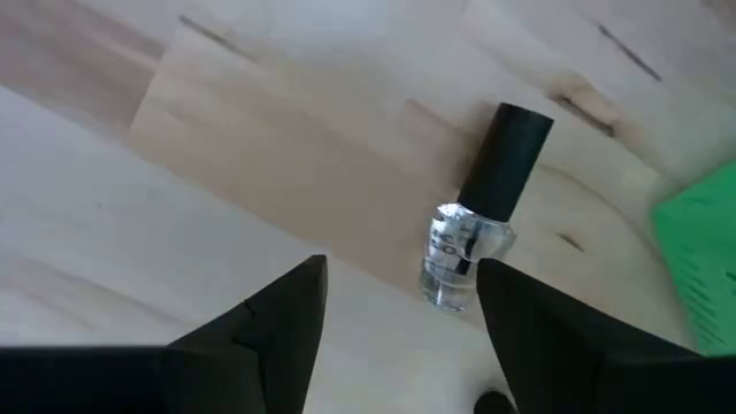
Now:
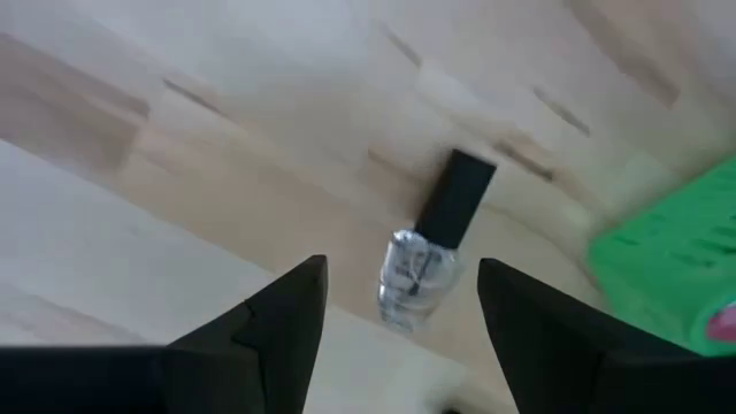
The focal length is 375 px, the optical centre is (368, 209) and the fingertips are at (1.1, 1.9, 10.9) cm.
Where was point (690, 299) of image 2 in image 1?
out of view
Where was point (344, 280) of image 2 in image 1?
[383, 252]
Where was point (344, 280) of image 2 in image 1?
[383, 251]
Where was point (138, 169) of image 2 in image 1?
[153, 122]
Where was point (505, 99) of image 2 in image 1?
[566, 37]
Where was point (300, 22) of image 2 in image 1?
out of view
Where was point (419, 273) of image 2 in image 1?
[466, 248]
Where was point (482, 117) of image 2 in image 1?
[538, 61]
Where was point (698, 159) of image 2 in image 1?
out of view
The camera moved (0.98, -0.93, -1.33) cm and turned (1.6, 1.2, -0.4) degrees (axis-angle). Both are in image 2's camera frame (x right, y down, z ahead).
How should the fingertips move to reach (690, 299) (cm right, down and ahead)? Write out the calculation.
Match in image 1: out of view, so can't triangulate
Depth by eye ≈ 9.4 cm
Right of the camera ≈ 8.2 cm
Down from the camera ≈ 2.3 cm
Offset = (right, down, depth) - fingertips = (8.2, 2.3, 9.4) - (1.1, 1.9, 10.9) = (7.1, 0.4, -1.5) cm
Between the fingers? no
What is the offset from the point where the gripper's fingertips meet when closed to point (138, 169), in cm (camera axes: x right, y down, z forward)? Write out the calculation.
Match in image 1: (153, 122)
Lens distortion: small
Corrected for the turn = (153, 122) rotated by (-1.6, -1.2, 0.4) degrees = (144, 130)
Shift in y = 130 - 169 = -39 px
Pixels from centre = 130 - 209 = -79 px
Depth = (focal length · move down - pixels from centre · move ahead) / shift = (375 · (-0.93) - (-79) · (-1.33)) / (-39) = (-348.75 - 105.07) / (-39) = -453.82 / (-39) = 11.6 cm
Right of the camera = (x - centre x) · depth / focal length = (138 - 368) · 11.6 / 375 = -7.1 cm
Down from the camera = (y - centre y) · depth / focal length = (169 - 209) · 11.6 / 375 = -1.2 cm
Offset = (right, down, depth) - fingertips = (-7.1, -1.2, 11.6) - (1.1, 1.9, 10.9) = (-8.2, -3.1, 0.7) cm
Between the fingers? no
